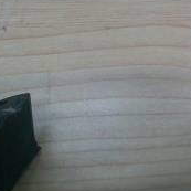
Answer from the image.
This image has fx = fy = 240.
[INFO] Euclidean distance pixel (171, 13) to the desk near (113, 33): 0.036 m
[INFO] pixel (56, 108)–pixel (46, 11) distance: 0.061 m
[INFO] depth reading for the desk near (113, 33): 0.127 m
[INFO] pixel (1, 23)–pixel (182, 190) distance: 0.122 m
[INFO] depth to pixel (46, 11): 0.137 m
[INFO] pixel (1, 23) camera distance: 0.135 m
